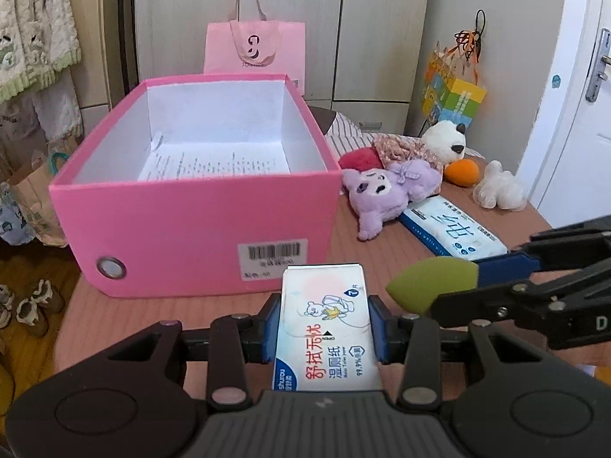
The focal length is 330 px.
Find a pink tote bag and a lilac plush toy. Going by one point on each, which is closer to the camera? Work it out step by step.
Pink tote bag: at (264, 44), depth ≈ 88.5 cm
Lilac plush toy: at (380, 193), depth ≈ 33.2 cm
Depths: 33.2 < 88.5
Closer to the camera: lilac plush toy
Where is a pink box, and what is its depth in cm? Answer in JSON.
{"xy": [205, 186], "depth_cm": 18.4}
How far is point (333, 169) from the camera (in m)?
0.217
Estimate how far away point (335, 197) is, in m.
0.214
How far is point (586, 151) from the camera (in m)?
0.710
